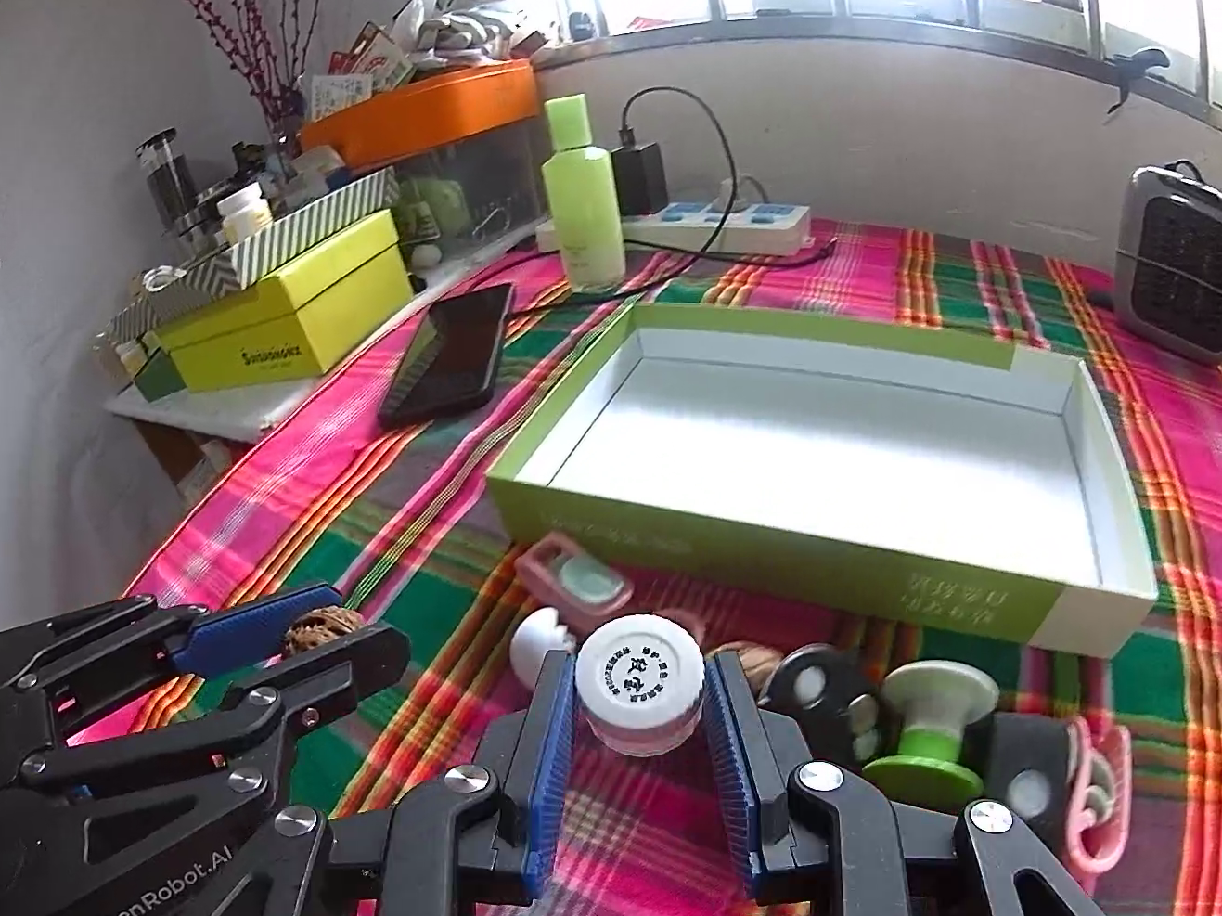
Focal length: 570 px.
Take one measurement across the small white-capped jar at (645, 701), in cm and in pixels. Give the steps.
Physical size ≈ 3.1 cm
Opposite edges: (629, 616), (655, 755)
Apparent size = sqrt((655 - 629)^2 + (755 - 616)^2) = 141 px
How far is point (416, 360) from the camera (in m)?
0.356
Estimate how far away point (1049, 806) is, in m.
0.104
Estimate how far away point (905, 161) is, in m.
0.459
